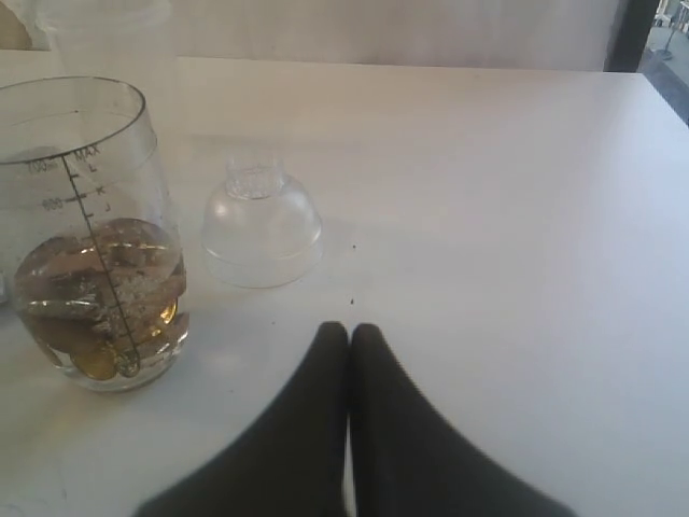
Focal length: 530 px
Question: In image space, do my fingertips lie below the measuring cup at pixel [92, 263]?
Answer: yes

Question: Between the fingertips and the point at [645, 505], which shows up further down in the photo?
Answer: the point at [645, 505]

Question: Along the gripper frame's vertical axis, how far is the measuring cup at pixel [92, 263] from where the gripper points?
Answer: down by 21 mm

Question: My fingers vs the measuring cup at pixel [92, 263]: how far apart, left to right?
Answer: left by 112 mm

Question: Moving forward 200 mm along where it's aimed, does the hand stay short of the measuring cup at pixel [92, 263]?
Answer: no

